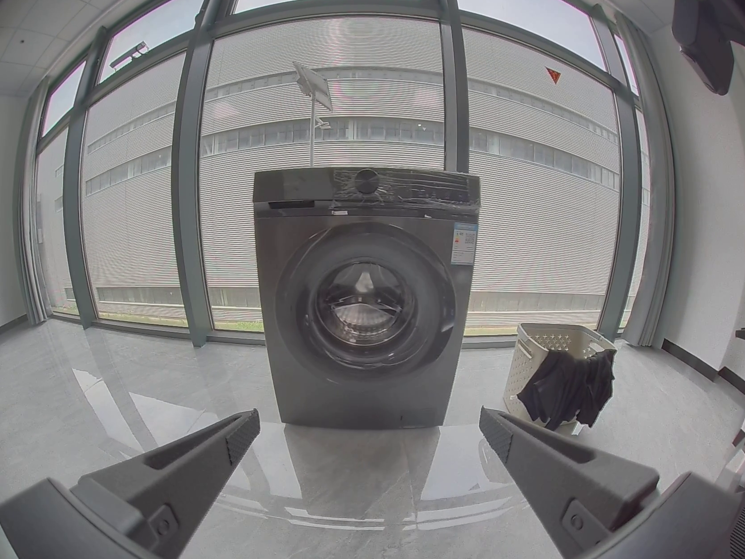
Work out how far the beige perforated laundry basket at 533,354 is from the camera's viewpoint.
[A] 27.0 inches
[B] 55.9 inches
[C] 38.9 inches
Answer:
A
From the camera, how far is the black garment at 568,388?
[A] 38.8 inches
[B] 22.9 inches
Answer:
B
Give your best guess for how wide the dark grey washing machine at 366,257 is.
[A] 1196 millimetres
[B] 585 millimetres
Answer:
B
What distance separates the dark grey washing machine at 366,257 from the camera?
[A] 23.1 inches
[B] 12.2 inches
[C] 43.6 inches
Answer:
A
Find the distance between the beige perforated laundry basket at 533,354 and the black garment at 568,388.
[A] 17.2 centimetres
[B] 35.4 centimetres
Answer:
A
